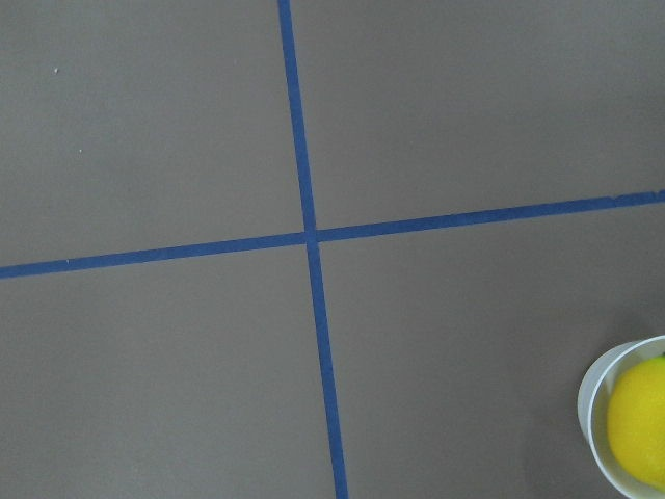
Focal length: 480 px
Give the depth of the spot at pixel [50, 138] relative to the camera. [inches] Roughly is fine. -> 16 inches
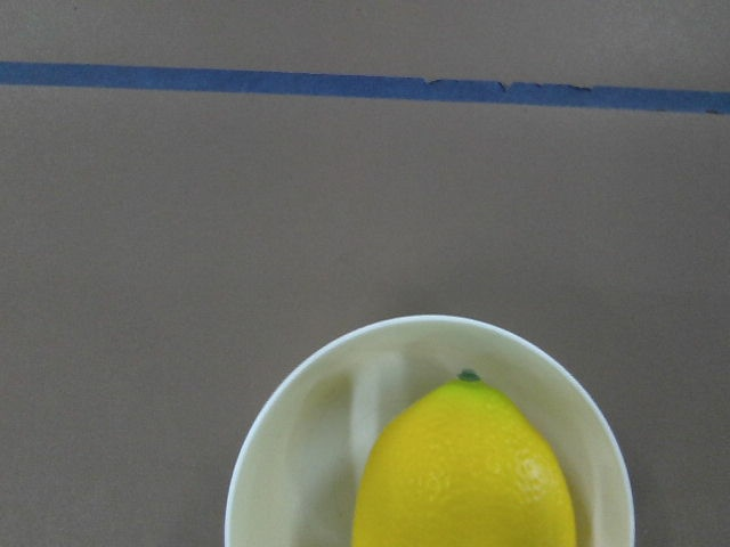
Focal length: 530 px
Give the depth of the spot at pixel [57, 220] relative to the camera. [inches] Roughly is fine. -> 8 inches
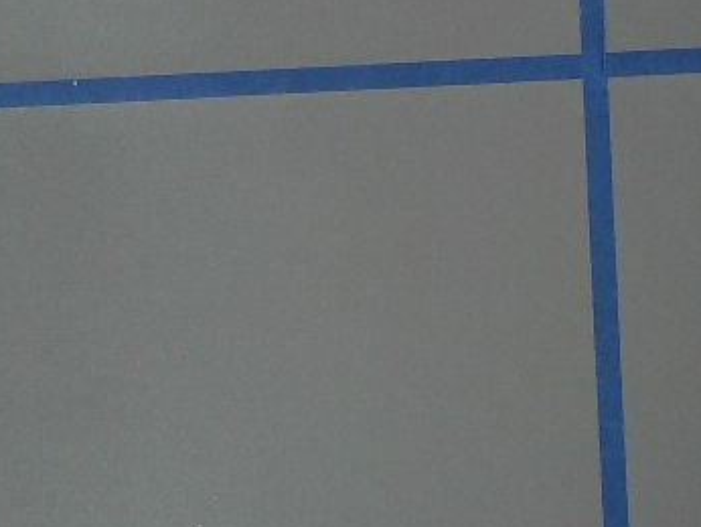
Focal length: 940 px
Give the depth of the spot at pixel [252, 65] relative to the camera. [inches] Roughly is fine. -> 15 inches
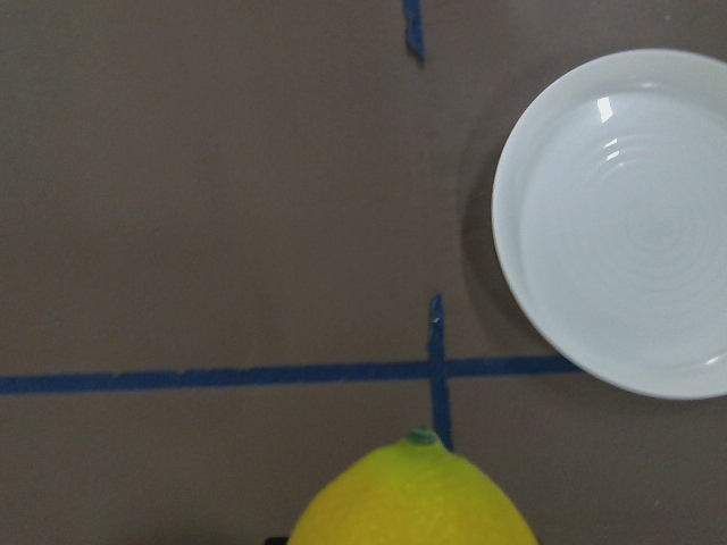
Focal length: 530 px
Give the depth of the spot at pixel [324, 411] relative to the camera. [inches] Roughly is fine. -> 11 inches
